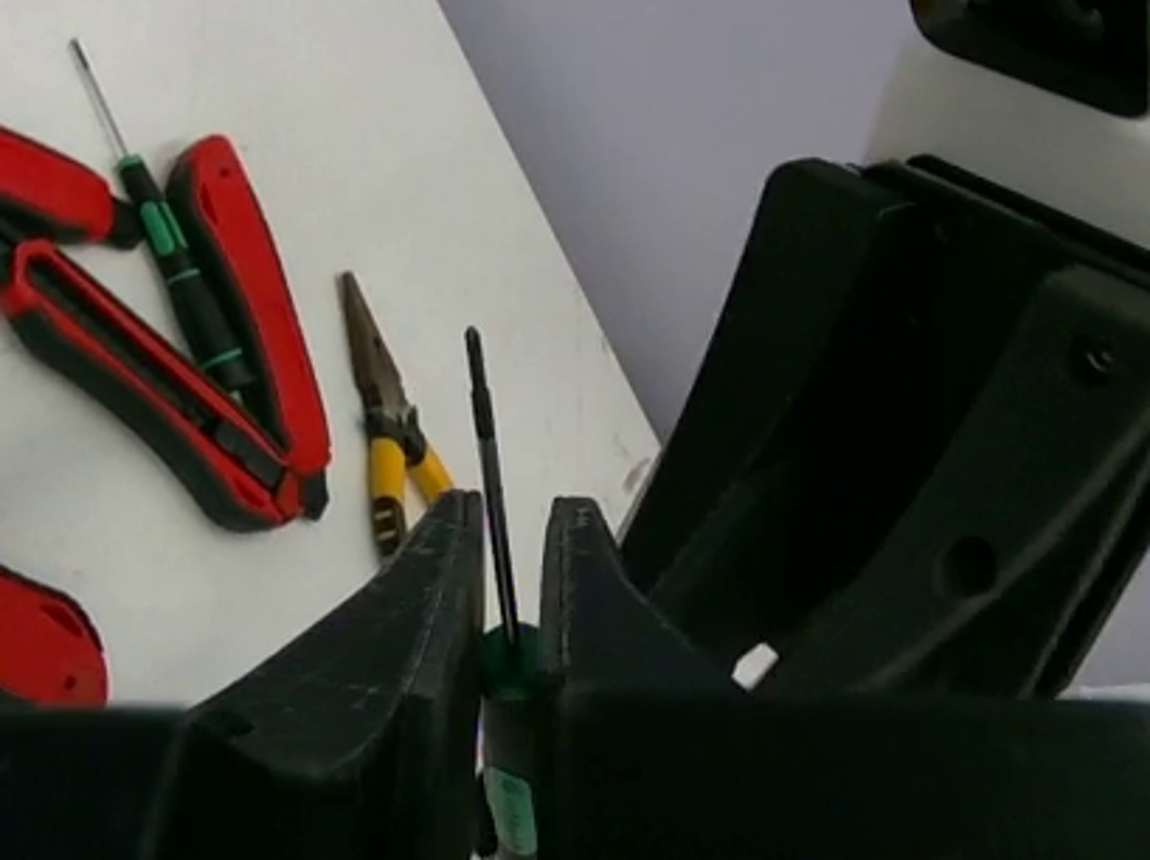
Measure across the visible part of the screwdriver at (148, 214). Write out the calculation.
True span ≈ 13.6 cm
Opposite edges: (82, 81), (243, 403)
Span in the image = √((243 - 82)² + (403 - 81)²) = 360 px
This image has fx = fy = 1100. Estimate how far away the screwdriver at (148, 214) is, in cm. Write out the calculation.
Distance from the camera = focal length × true span / span in the image = 1100 × 13.6 / 360 = 41.6 cm
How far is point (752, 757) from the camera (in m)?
0.033
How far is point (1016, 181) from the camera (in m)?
0.170
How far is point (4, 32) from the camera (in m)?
0.391
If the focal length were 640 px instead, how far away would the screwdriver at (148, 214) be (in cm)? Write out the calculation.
Distance from the camera = focal length × true span / span in the image = 640 × 13.6 / 360 = 24.2 cm
